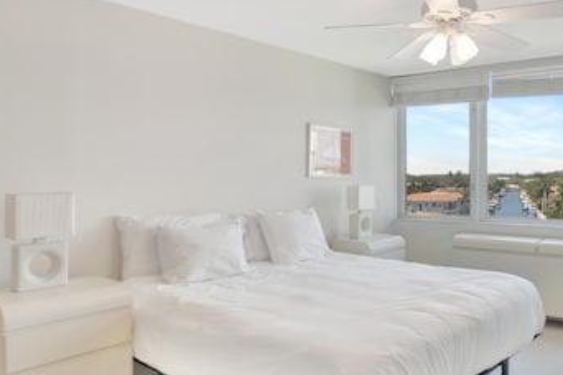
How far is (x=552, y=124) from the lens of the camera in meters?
4.66

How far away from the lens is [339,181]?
16.9 feet

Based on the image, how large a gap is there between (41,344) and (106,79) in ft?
5.42

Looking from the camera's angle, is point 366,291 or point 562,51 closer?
point 366,291

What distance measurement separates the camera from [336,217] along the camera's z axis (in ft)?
16.8

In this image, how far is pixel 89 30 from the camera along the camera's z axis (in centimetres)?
336

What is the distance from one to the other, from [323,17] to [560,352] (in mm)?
3058

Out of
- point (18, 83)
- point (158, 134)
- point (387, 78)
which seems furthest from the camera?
point (387, 78)

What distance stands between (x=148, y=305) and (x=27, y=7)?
1823mm

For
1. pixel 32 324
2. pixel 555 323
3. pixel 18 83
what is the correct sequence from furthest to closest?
pixel 555 323 > pixel 18 83 > pixel 32 324

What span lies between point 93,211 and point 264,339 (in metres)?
1.66

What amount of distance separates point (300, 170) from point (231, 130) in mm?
868

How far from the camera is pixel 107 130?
3463 millimetres

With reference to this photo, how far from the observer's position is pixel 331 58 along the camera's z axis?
4829 mm

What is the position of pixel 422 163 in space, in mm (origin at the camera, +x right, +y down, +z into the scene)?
(1637, -276, 5689)

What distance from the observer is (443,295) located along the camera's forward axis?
9.10 feet

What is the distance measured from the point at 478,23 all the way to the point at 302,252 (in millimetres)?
2156

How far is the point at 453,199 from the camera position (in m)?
5.43

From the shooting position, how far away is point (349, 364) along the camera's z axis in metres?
1.96

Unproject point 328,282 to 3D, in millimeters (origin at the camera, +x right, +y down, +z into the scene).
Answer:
(313, 599, 3257)

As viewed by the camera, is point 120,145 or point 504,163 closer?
point 120,145

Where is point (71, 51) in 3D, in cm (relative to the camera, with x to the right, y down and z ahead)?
(-125, -83, 330)

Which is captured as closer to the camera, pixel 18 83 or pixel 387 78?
pixel 18 83
